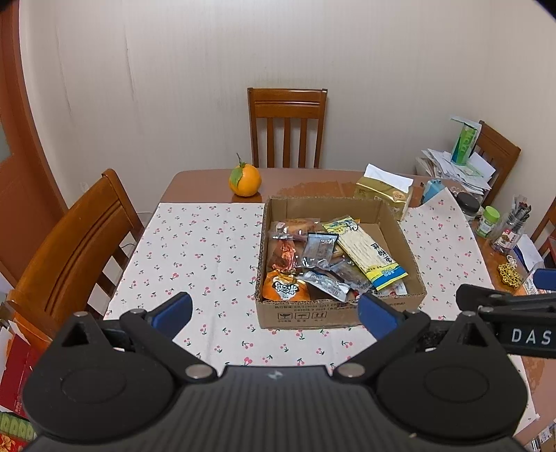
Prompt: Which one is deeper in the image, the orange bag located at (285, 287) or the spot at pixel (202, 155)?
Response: It would be the spot at pixel (202, 155).

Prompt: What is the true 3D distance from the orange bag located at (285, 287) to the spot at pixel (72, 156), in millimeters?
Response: I'd say 1871 millimeters.

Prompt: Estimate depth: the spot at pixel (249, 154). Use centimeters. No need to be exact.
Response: I'd say 142 centimeters.

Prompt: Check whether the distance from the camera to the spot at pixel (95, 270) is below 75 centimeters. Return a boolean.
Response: true

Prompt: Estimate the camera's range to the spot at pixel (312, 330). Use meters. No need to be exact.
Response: 0.38 meters from the camera.

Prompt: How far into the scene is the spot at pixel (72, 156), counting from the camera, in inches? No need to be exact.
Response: It's roughly 54 inches from the lens.

